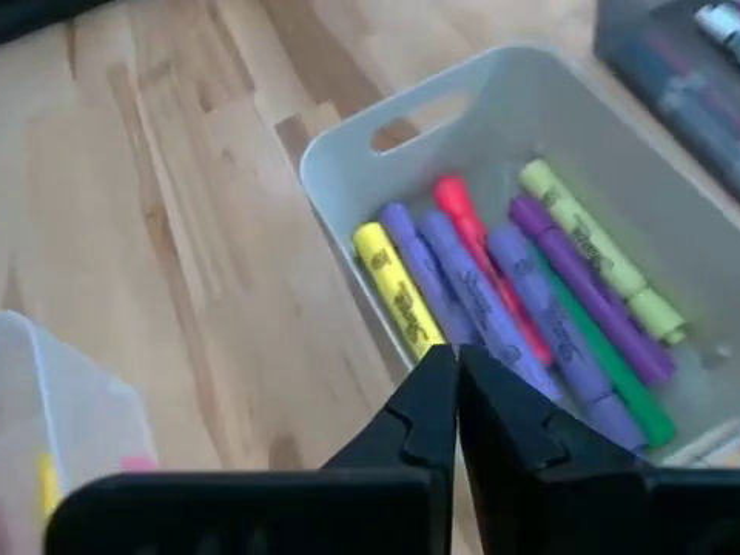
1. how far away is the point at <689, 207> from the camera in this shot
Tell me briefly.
That's 7.8 inches.
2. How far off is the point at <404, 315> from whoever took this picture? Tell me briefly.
10.1 inches or so.
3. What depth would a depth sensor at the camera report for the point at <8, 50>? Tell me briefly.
18.3 inches or so.
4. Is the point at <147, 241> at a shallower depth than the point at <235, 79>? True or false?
True
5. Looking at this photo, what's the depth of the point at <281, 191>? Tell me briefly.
Depth: 13.2 inches.
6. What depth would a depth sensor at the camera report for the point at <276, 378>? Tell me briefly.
Roughly 10.9 inches.
